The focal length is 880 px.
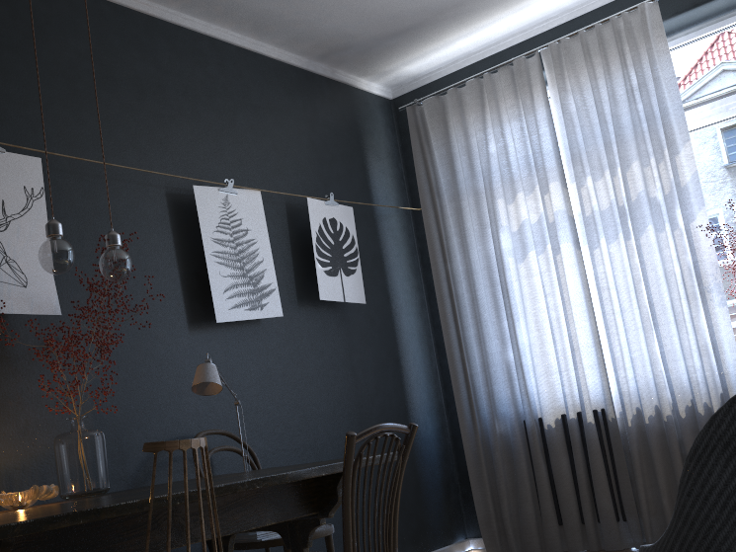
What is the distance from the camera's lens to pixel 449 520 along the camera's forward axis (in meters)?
5.28

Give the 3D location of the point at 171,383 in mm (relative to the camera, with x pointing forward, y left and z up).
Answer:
(3806, 866, -475)

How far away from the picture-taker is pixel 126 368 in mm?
3633

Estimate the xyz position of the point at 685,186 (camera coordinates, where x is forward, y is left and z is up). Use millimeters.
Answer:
(4517, -1587, 449)

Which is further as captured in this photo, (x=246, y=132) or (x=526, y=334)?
(x=526, y=334)

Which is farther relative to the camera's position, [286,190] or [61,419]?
[286,190]

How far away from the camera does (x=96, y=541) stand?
220 centimetres

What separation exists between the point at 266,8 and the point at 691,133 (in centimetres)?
240

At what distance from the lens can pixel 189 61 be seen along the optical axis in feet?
14.4

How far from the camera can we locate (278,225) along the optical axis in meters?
4.65

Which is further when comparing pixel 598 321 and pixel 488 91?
pixel 488 91

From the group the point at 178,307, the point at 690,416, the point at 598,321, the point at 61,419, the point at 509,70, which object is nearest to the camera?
the point at 61,419

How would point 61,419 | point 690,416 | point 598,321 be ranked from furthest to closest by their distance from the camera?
point 598,321 → point 690,416 → point 61,419

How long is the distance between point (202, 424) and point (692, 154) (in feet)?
9.14

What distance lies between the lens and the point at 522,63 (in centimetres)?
510

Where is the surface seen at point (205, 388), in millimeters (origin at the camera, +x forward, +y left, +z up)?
(3308, 619, -431)

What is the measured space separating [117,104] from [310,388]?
5.63ft

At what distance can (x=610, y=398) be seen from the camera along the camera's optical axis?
469 centimetres

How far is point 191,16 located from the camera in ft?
14.6

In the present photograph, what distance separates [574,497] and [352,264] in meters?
1.76

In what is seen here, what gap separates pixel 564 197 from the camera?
4.93 meters

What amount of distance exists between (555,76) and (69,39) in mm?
2608

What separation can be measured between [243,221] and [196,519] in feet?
6.78
